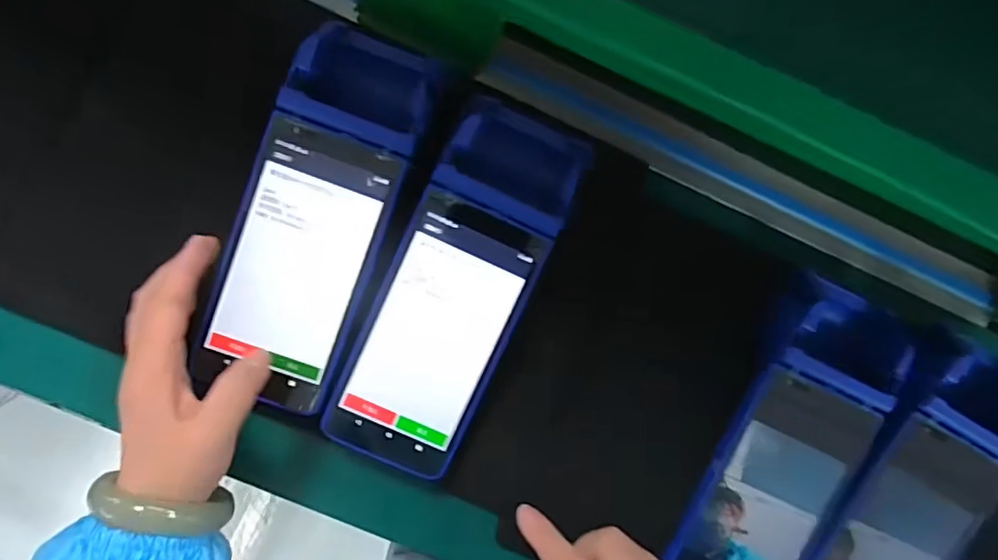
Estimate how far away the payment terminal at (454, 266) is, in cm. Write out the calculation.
Edge pixels: (536, 120), (376, 458)
Actual span ≈ 22.5 cm
Span in pixels = √((536 − 376)² + (458 − 120)²) = 374 px
Focal length ≈ 570 px
Depth = focal length × actual span / span in pixels = 570 × 22.5 / 374 = 34.3 cm
